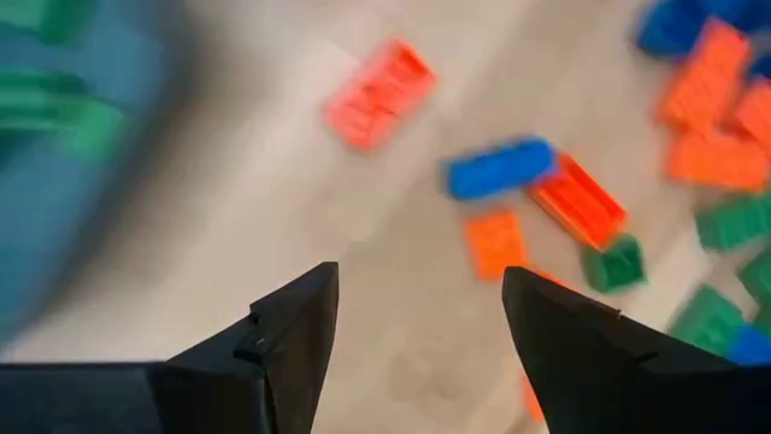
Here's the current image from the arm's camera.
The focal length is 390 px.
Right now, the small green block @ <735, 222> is 29 cm from the gripper tips.
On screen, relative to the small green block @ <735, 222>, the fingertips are lower.
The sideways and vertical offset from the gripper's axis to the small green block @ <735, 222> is 24 cm to the right and 4 cm down.
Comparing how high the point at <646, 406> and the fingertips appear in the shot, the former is lower.
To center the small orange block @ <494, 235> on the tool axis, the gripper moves 6 cm to the right and 4 cm down.
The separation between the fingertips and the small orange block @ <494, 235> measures 16 cm.
